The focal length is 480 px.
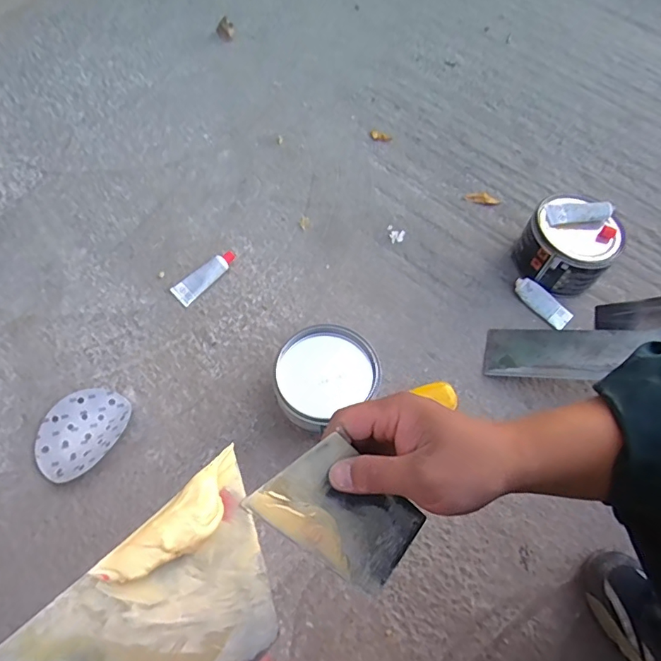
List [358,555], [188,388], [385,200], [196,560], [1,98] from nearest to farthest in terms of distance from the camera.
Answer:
[196,560]
[358,555]
[188,388]
[385,200]
[1,98]

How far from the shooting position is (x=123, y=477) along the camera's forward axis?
688mm

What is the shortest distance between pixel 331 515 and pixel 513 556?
0.46 metres

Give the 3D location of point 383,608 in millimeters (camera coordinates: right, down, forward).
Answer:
(70, 364, 623)

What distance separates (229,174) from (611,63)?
101.9cm

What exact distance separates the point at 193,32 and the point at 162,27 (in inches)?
3.30

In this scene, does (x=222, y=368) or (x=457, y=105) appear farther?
(x=457, y=105)

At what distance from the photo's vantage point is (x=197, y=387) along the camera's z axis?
759 mm

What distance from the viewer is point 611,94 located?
1143 mm

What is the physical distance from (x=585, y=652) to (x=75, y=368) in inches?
32.75

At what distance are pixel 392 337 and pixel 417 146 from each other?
480mm

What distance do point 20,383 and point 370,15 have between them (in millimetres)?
1207

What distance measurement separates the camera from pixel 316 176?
97.3 cm

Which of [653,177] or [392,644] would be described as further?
[653,177]

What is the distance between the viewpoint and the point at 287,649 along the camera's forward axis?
0.60 m

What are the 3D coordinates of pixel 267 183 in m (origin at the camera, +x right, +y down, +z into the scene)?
(-0.128, -0.298, 0.964)

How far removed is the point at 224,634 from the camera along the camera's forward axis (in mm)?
270

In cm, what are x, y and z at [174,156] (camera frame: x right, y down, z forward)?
(-32.8, -36.5, 99.8)

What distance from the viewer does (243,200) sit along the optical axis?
94.4 centimetres

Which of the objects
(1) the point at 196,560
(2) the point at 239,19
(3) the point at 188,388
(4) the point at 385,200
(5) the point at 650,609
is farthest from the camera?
(2) the point at 239,19

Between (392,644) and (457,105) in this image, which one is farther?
(457,105)

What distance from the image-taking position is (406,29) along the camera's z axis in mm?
1228

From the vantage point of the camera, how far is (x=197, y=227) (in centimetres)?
90.7
